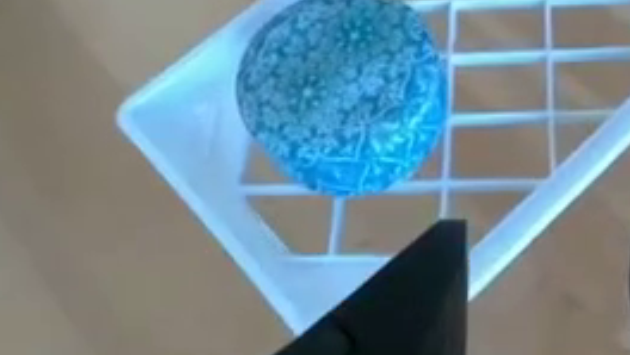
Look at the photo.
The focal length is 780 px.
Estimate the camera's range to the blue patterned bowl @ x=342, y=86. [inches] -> 9.1 inches.
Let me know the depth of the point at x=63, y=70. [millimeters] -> 518 millimeters.
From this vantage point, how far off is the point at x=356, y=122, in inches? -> 8.9 inches.
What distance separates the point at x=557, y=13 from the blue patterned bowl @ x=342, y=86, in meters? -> 0.254 meters.
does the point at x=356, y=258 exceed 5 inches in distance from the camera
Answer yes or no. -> Yes.
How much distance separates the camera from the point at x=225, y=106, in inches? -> 11.5 inches.
